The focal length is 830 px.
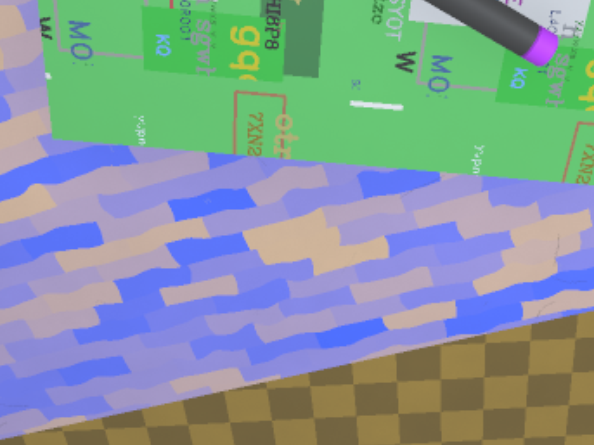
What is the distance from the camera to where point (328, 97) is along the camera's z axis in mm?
321

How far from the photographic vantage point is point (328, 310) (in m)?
0.397

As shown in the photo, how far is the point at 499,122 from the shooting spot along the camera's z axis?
0.322m

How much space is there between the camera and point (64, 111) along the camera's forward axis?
0.331m

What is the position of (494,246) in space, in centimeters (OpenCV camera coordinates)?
(9.1, 1.1, 37.4)

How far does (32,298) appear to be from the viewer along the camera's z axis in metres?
0.403

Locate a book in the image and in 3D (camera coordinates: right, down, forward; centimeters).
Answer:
(310,32), at (0.5, -7.0, 30.9)

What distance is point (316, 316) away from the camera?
1.310 ft

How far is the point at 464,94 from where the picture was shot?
1.040 feet

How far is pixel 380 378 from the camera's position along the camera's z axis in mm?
418
